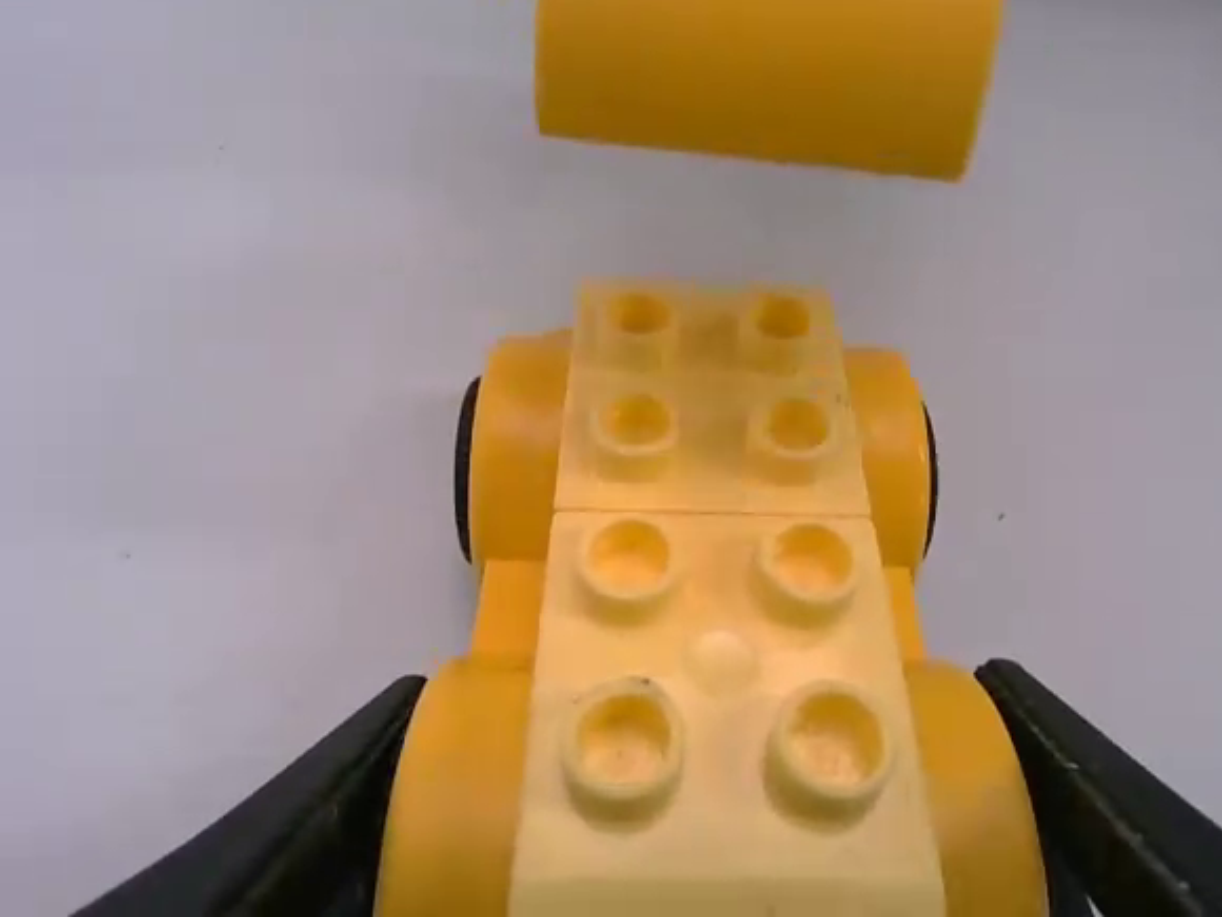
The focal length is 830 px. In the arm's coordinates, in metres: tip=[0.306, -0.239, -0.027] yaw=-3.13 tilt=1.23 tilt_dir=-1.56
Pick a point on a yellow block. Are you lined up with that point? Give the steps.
Yellow block: at (770, 32)
Going straight down, the gripper lands at: (696, 717)
Gap right in the image: about 0.006 m
Gap up in the image: about 0.027 m
Image right, in the arm's axes = (cos(yaw), sin(yaw)) = (cos(-3.13), sin(-3.13)) = (-1.000, -0.012)
Image up, in the arm's axes = (-sin(yaw), cos(yaw)) = (0.012, -1.000)
Move = gap right * image right + gap up * image up = 0.006 * (-1.000, -0.012) + 0.027 * (0.012, -1.000) = (-0.006, -0.027) m
Goal = tip + move = (0.306, -0.239) + (-0.006, -0.027) = (0.300, -0.266) m
Length of the move = sqrt((-0.006)^2 + (-0.027)^2) = 0.028 m
Lined up (within 0.02 m)? 0.028 >= 0.02, so no
